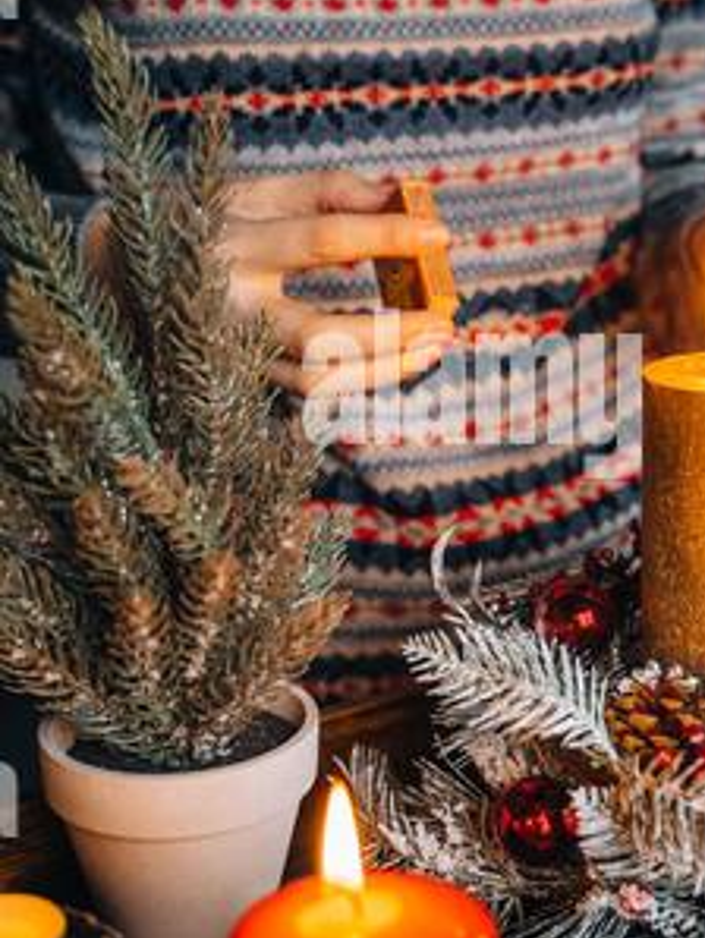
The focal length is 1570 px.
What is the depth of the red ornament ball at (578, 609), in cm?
76.3
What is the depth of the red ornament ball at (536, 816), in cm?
66.2
